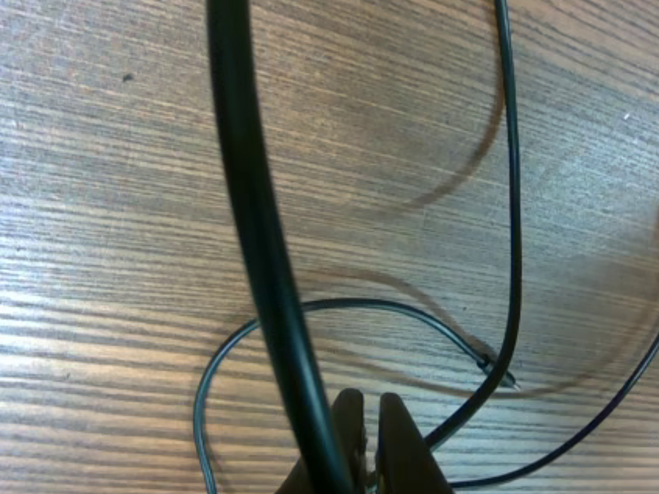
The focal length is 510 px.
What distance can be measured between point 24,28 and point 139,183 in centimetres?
4.7

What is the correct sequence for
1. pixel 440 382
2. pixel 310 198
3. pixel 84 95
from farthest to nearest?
pixel 440 382 → pixel 310 198 → pixel 84 95

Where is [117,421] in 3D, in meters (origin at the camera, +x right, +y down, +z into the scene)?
(-0.076, 0.063, 0.190)

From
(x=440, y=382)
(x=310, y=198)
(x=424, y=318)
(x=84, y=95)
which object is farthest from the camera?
(x=440, y=382)

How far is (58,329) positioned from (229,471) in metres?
0.09

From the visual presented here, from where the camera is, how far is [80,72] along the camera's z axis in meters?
0.14

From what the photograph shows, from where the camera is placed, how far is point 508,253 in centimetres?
19.5

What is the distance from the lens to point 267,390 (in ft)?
0.65

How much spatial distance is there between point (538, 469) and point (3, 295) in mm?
252

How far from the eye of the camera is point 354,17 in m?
0.15

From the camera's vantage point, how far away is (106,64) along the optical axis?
0.461 ft

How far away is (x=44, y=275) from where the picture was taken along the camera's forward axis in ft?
0.53

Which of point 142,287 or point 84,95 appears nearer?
point 84,95

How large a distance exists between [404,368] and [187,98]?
132 millimetres

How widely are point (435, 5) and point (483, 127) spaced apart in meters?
0.04

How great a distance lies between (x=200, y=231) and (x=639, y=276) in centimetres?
18.9

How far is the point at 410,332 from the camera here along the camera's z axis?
7.94 inches

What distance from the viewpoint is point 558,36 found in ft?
0.53

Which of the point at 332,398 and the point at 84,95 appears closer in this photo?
the point at 84,95

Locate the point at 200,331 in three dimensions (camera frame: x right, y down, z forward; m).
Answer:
(-0.044, 0.029, 0.181)

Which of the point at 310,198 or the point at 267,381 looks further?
the point at 267,381

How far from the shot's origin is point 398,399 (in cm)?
8.9

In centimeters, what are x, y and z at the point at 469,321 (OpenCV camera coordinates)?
(5.8, 3.1, 20.6)
